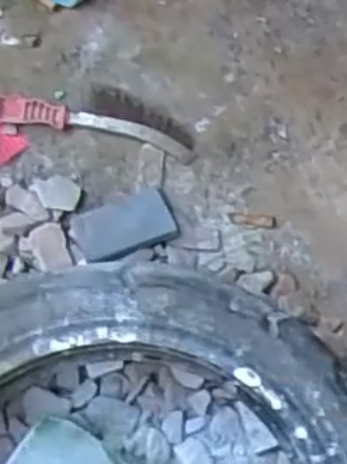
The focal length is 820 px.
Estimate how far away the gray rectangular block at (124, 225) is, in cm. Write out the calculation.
Endpoints: (74, 244), (171, 209)
Physical size ~ 10.2 cm
Size in the image = sqrt((171 - 74)**2 + (244 - 209)**2) = 103 px
Depth = focal length * physical size / size in the image = 820 * 10.2 / 103 = 81.2 cm
